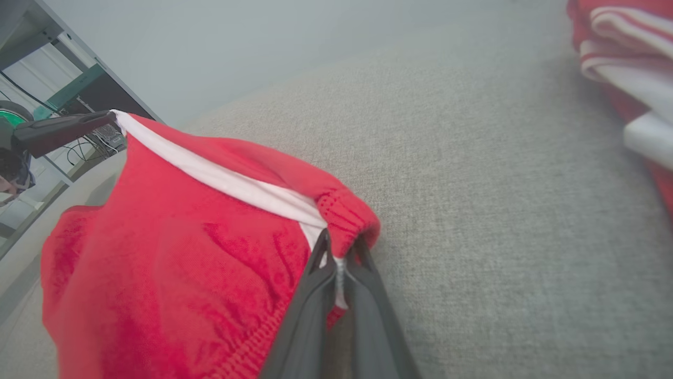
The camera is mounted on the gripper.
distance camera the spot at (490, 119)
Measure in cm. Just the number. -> 13.4
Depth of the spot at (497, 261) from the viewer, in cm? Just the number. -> 9.1
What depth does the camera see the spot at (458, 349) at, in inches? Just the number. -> 3.2
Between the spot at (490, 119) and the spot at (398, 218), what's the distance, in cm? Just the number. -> 7.4
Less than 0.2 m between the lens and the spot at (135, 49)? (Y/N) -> N
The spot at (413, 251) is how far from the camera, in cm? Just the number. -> 10.6
